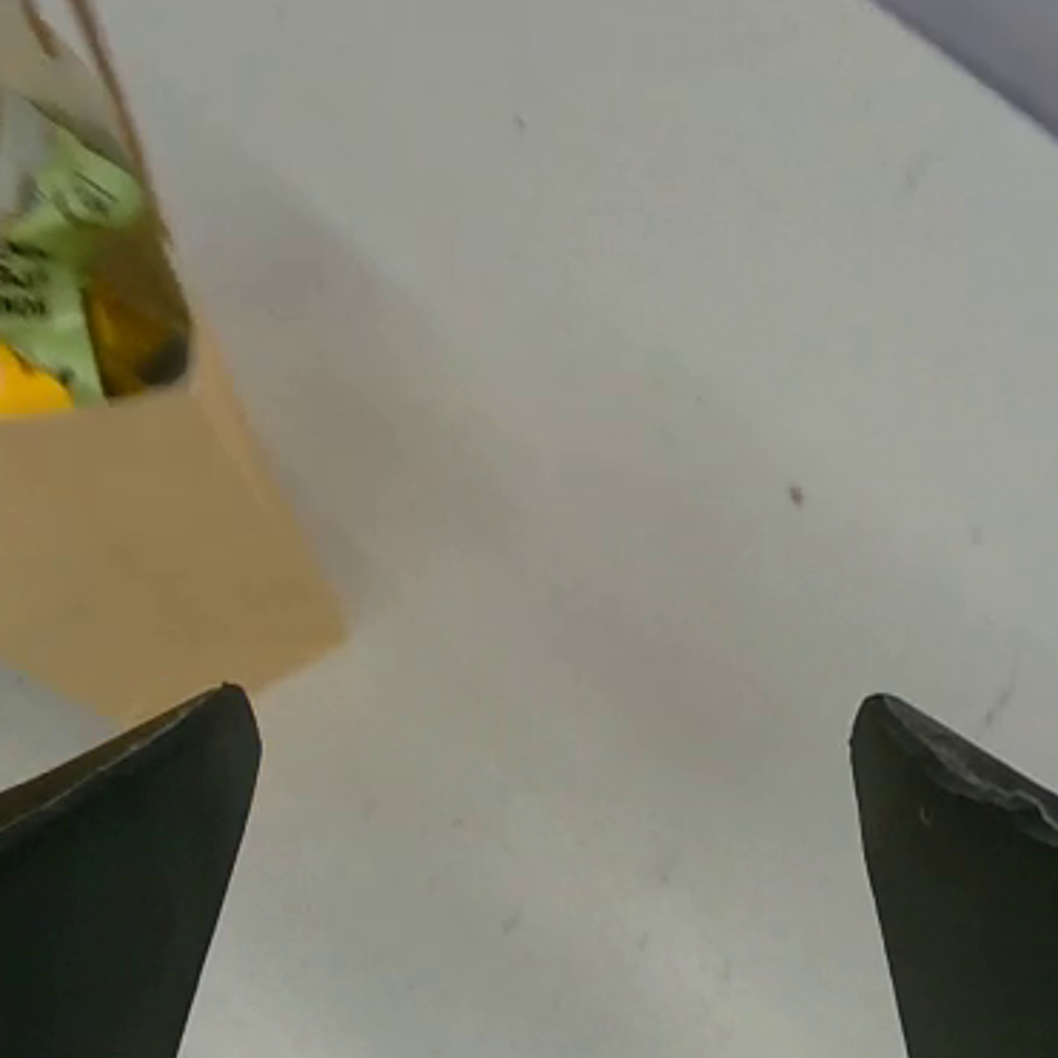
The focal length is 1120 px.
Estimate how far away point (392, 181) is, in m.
0.490
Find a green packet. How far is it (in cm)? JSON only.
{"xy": [58, 195], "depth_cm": 26.7}
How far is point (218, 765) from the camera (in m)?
0.134
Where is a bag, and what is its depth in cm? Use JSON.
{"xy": [115, 548], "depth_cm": 26.6}
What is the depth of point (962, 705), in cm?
43.3
